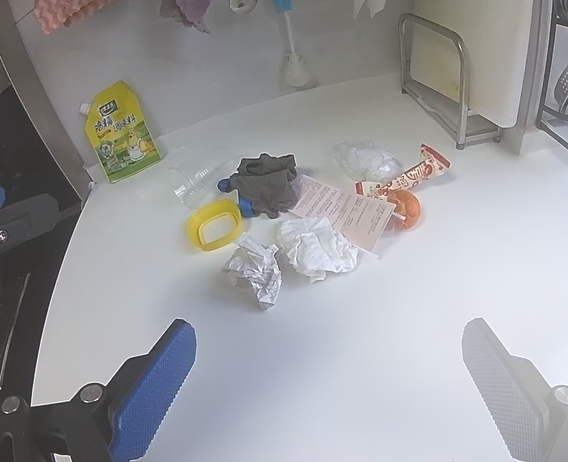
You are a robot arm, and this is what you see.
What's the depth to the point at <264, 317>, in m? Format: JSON {"value_m": 0.324}
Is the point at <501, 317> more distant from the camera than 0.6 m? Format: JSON {"value": false}
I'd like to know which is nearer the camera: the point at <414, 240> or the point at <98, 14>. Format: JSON {"value": "point at <414, 240>"}
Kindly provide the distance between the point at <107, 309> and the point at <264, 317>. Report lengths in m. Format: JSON {"value_m": 0.225}
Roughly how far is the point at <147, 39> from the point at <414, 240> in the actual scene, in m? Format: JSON {"value_m": 0.531}
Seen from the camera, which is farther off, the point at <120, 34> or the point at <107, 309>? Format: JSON {"value": "point at <120, 34>"}
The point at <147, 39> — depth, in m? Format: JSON {"value_m": 0.469}
